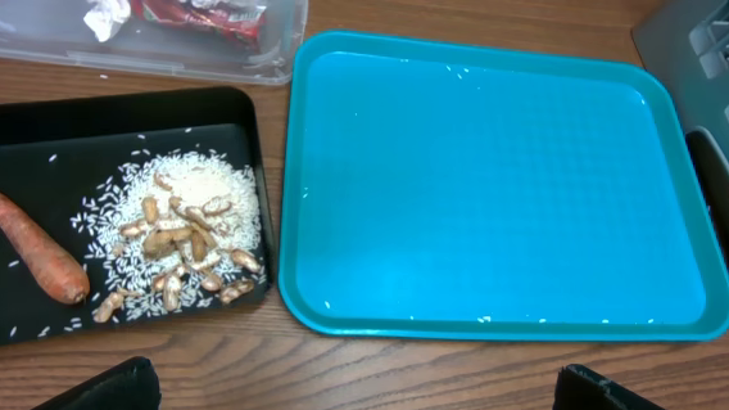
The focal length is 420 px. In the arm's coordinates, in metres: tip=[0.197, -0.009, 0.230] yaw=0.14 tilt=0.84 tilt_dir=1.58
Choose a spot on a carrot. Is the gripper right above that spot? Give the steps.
Carrot: pixel (34, 244)
Where the gripper would land: (309, 389)
Gap right in the picture: about -0.206 m
Gap up in the picture: about 0.095 m
Picture right, in the arm's axes = (cos(yaw), sin(yaw)) = (cos(0.14), sin(0.14)) = (0.990, 0.140)
Picture up, in the arm's axes = (-sin(yaw), cos(yaw)) = (-0.140, 0.990)
Move = gap right * picture right + gap up * picture up = -0.206 * (0.990, 0.140) + 0.095 * (-0.140, 0.990) = (-0.217, 0.065) m
Target = tip + move = (0.197, -0.009) + (-0.217, 0.065) = (-0.020, 0.056) m
Distance to move = sqrt((-0.217)^2 + 0.065^2) = 0.227 m
Lined up (within 0.02 m)? 0.227 >= 0.02, so no
